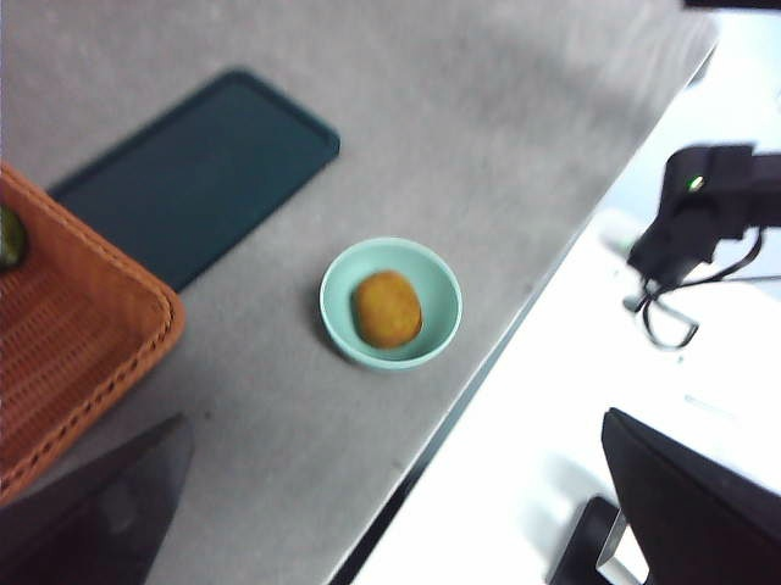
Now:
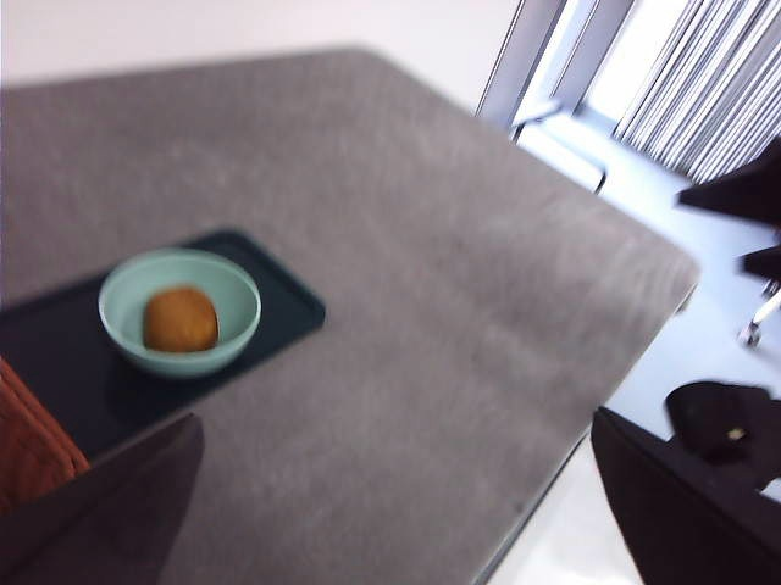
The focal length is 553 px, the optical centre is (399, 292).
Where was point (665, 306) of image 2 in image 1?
[678, 79]
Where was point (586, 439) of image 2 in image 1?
[591, 224]
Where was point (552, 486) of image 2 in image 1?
[558, 267]
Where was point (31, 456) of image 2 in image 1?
[130, 296]
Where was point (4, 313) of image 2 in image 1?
[64, 183]
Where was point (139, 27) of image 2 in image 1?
out of view
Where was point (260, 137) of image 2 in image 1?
out of view
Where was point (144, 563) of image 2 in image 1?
on the gripper
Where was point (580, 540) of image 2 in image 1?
[581, 306]
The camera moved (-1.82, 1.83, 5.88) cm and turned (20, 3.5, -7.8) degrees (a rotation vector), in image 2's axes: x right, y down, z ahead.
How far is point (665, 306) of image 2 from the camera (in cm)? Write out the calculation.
Same point in image 1: (678, 79)
Lens distortion: small
With the camera's turn undone = (678, 79) rotated by (-20, -3.5, 7.8) degrees = (634, 318)
Shift in x = 634 − 665 = -31 px
Pixels from centre = 634 − 399 = 235 px
Depth = (focal length × move right − pixels from centre × move ahead) ÷ shift = (553 × (-1.82) − 235 × 5.88) ÷ (-31) = (-1006.46 − 1381.8) ÷ (-31) = -2388.26 ÷ (-31) = 77.0 cm
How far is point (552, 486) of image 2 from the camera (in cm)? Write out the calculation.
Same point in image 1: (558, 267)
Lens distortion: small
With the camera's turn undone = (558, 267) rotated by (-20, -3.5, 7.8) degrees = (518, 485)
Shift in x = 518 − 552 = -34 px
Pixels from centre = 518 − 399 = 119 px
Depth = (focal length × move right − pixels from centre × move ahead) ÷ shift = (553 × (-1.82) − 119 × 5.88) ÷ (-34) = (-1006.46 − 699.72) ÷ (-34) = -1706.18 ÷ (-34) = 50.2 cm
